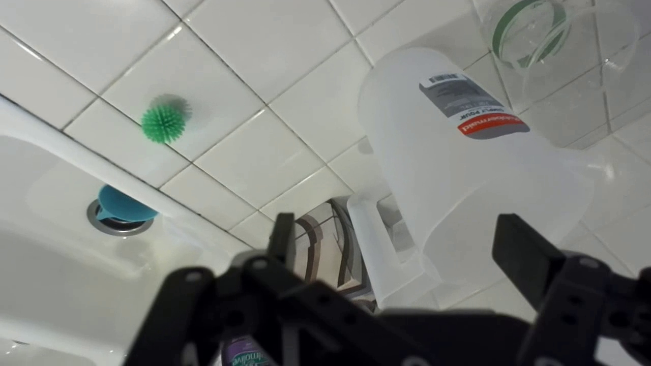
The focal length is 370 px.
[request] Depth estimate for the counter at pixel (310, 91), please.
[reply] 38.5cm
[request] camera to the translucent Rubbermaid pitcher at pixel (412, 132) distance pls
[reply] 29.9cm
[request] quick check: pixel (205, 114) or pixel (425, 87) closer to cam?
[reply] Pixel (425, 87)
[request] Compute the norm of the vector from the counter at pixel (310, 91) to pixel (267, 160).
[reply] 9.8cm
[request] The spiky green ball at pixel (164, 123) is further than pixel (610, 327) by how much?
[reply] 23.7cm
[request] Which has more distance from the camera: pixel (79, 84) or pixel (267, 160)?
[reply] Pixel (267, 160)
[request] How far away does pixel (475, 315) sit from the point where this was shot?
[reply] 9.7cm
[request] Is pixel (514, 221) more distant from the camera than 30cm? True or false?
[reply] False
